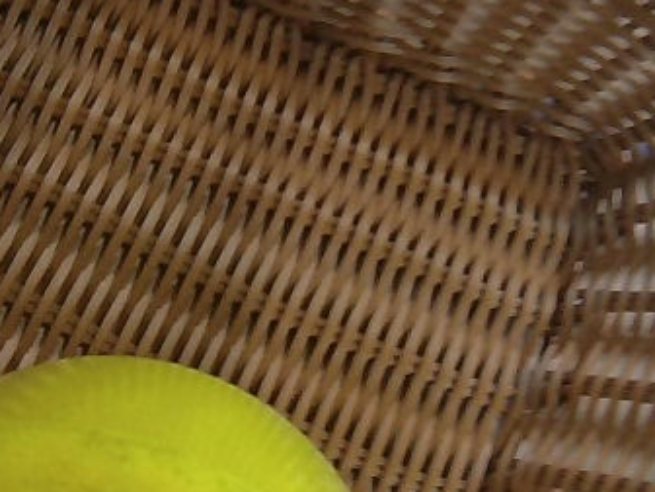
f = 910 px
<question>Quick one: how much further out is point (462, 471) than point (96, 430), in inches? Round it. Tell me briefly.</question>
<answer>4 inches more distance.</answer>
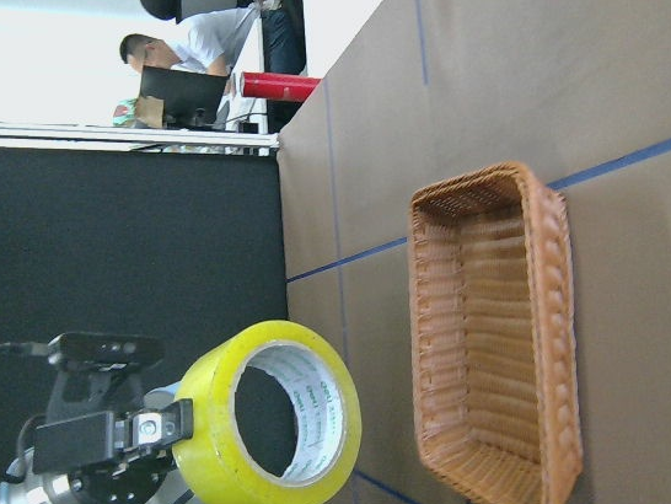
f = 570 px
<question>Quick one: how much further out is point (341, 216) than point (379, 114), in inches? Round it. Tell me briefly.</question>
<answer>7 inches more distance.</answer>
